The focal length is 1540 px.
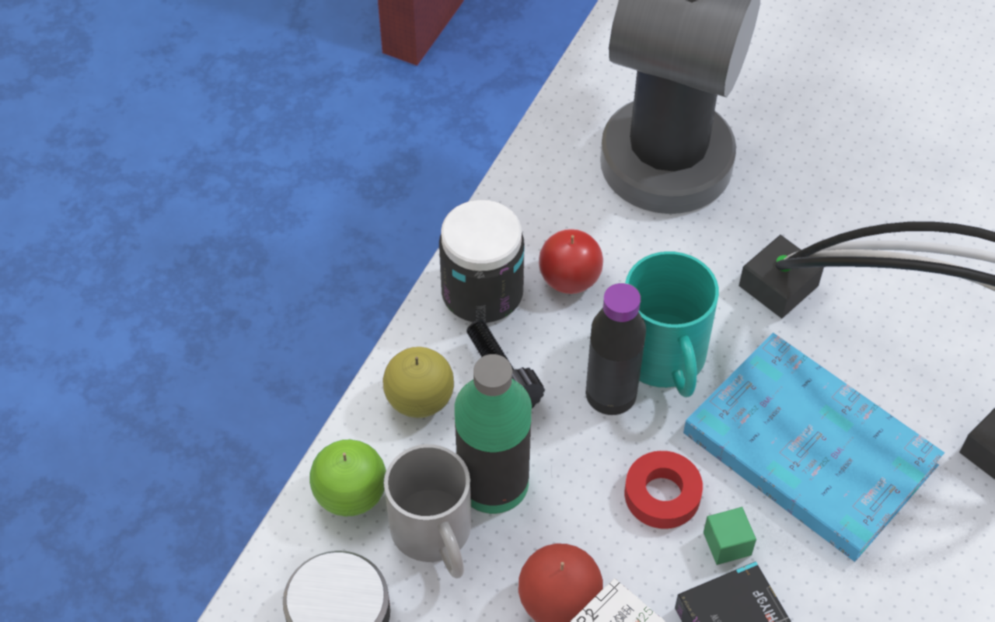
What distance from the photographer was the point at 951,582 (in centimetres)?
128.0

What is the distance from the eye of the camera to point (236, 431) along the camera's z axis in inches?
84.12

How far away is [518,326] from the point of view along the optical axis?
1.428 meters

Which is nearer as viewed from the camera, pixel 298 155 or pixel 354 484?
pixel 354 484

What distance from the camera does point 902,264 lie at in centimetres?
125.5

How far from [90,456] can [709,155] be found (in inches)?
40.94

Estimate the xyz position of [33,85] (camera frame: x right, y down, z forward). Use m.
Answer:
(-0.753, -0.367, 2.510)

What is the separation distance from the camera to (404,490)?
130.9 cm

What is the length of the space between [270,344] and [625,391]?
0.980m

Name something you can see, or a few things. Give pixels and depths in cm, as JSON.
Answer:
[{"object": "mug", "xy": [675, 302], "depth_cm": 141.2}, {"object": "jar", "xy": [481, 261], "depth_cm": 135.2}]

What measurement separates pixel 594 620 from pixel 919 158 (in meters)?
0.631

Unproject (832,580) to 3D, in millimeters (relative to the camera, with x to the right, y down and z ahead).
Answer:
(278, 223, 1282)

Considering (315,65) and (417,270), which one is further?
(315,65)

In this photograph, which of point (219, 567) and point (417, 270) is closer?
point (219, 567)

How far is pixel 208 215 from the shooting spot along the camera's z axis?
7.726 ft

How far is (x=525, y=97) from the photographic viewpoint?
8.183 ft

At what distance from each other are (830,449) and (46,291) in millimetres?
1349

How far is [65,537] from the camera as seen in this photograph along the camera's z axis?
2.044 metres
